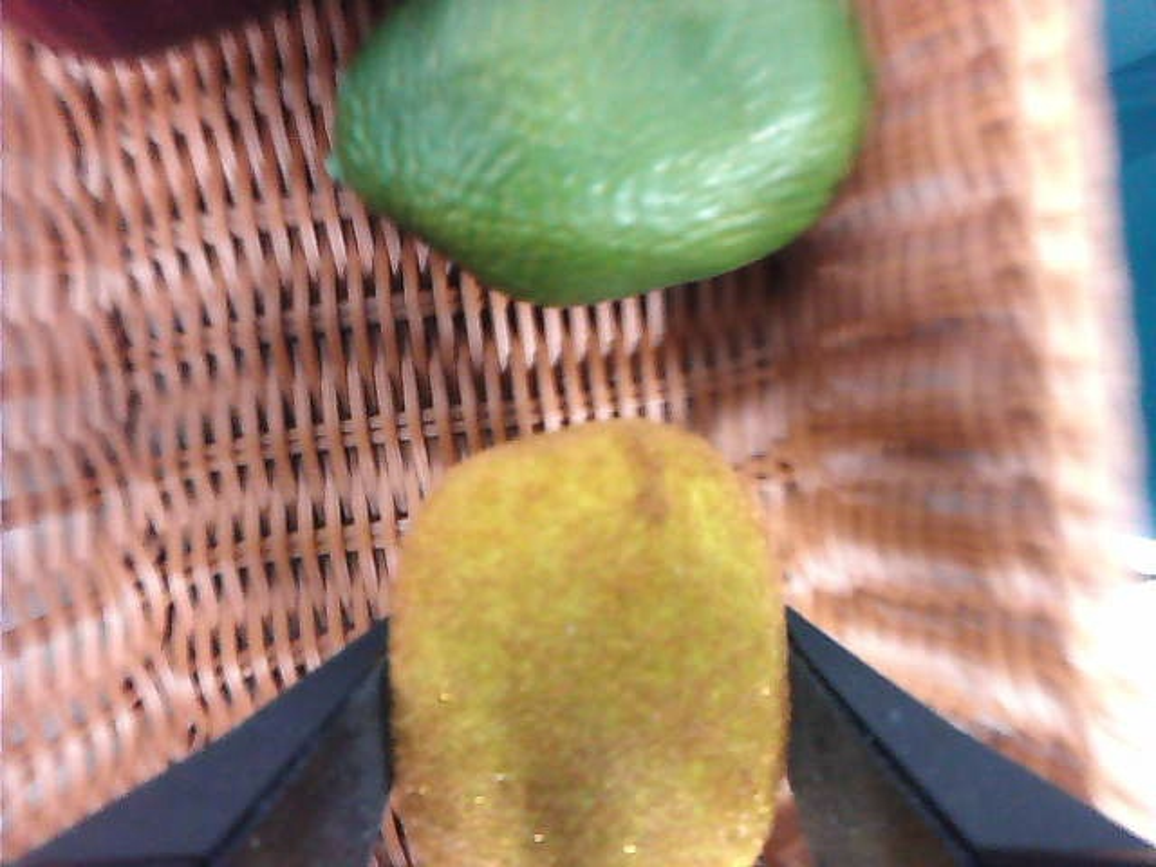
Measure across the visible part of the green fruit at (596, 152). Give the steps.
True size ≈ 8.5 cm
Opposite edges: (331, 152), (855, 152)
Size in the image = 855 - 331 = 524 px
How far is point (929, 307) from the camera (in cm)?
13.0
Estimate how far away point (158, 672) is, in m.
0.168
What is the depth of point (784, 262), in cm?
16.1
